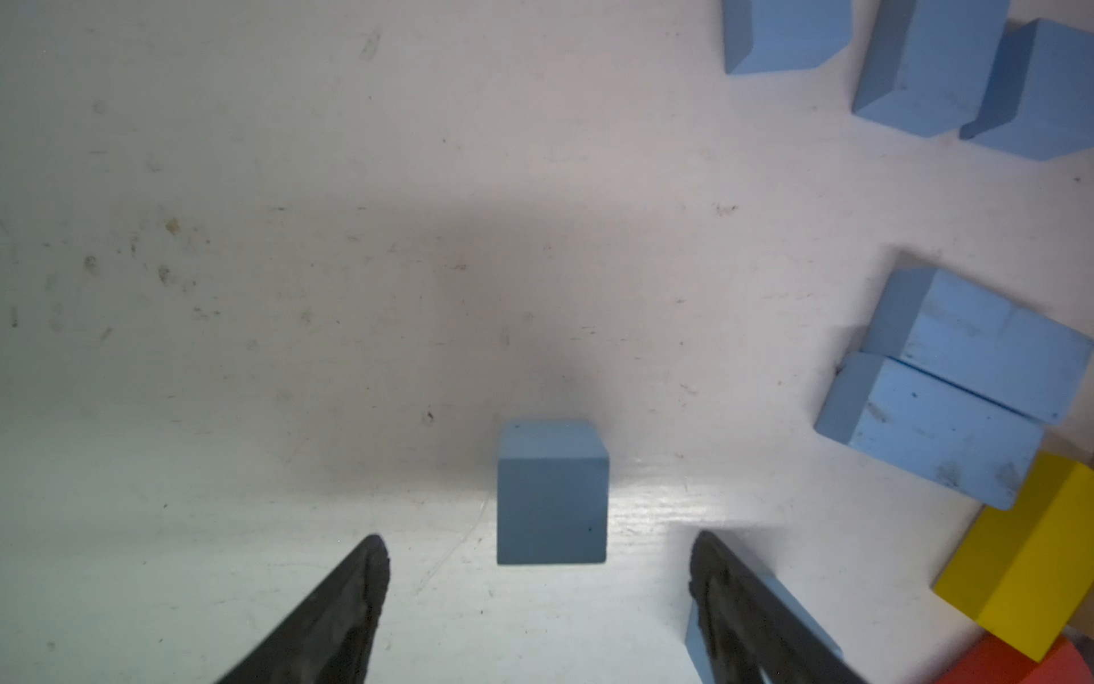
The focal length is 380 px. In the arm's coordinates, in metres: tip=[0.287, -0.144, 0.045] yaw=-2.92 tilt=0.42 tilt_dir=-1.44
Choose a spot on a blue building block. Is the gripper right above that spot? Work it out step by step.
Blue building block: pixel (552, 454)
Going straight down, the gripper lands at: (539, 533)
Gap right in the picture ~ 0.004 m
Gap up in the picture ~ 0.020 m
Picture right, in the arm's axes = (cos(yaw), sin(yaw)) = (cos(-2.92), sin(-2.92)) = (-0.976, -0.220)
Picture up, in the arm's axes = (-sin(yaw), cos(yaw)) = (0.220, -0.976)
Move = gap right * picture right + gap up * picture up = 0.004 * (-0.976, -0.220) + 0.020 * (0.220, -0.976) = (0.000, -0.020) m
Goal = tip + move = (0.287, -0.144) + (0.000, -0.020) = (0.287, -0.164) m
Distance to move = sqrt(0.000**2 + (-0.020)**2) = 0.02000 m
Lined up (within 0.02 m)? 0.02000 >= 0.02, so no
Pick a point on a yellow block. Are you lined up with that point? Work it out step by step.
Yellow block: pixel (993, 580)
Going straight down, the gripper lands at: (539, 533)
Gap right in the picture ~ 0.153 m
Gap up in the picture ~ -0.028 m
Picture right, in the arm's axes = (cos(yaw), sin(yaw)) = (cos(-2.92), sin(-2.92)) = (-0.976, -0.220)
Picture up, in the arm's axes = (-sin(yaw), cos(yaw)) = (0.220, -0.976)
Move = gap right * picture right + gap up * picture up = 0.153 * (-0.976, -0.220) + (-0.028) * (0.220, -0.976) = (-0.155, -0.006) m
Goal = tip + move = (0.287, -0.144) + (-0.155, -0.006) = (0.132, -0.150) m
Distance to move = sqrt((-0.155)**2 + (-0.006)**2) = 0.155 m
Lined up (within 0.02 m)? 0.155 >= 0.02, so no
